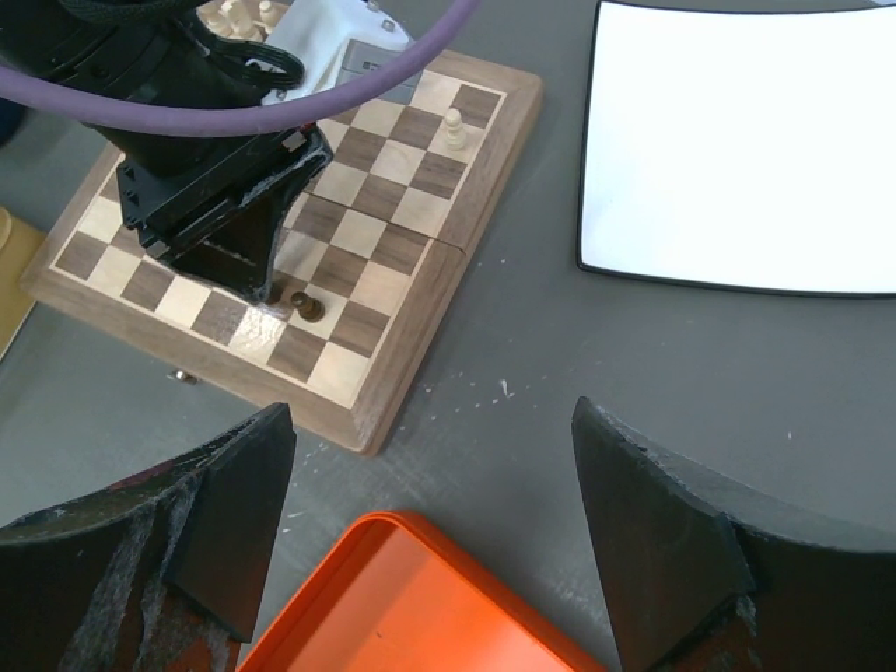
1. How far sideways must you move the gripper to be aligned with the small dark brown wooden pawn? Measure in metres.
left 0.081 m
2. What lateral offset separates the orange tray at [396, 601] from the gripper's fingertips? Measure in metres.
left 0.026 m
3. In the direction the gripper is pointing, how far off is the board at [381, 237]? Measure in metres.
0.205 m
4. If we only count the gripper's forward direction, how far is the small dark brown wooden pawn from the fingertips? Measure in metres.
0.155 m
5. fingertips to the orange tray, forward component along the approach axis only? Measure in metres.
0.009 m
6. For alignment with the board at [381, 237], what lateral step should the arm take? Measure in metres.
left 0.039 m
